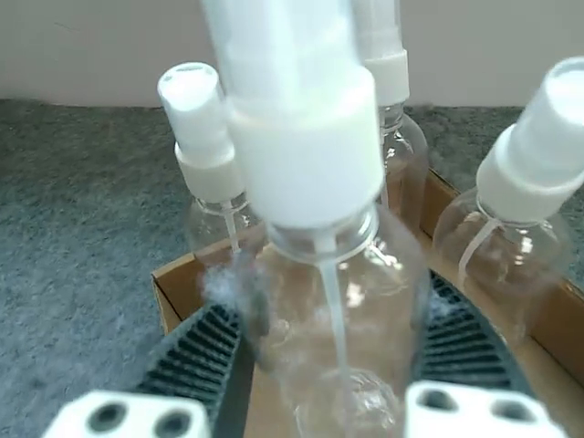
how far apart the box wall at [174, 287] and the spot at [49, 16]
29.0 centimeters
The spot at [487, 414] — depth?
7.2 centimeters
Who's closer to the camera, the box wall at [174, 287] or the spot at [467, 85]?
The box wall at [174, 287]
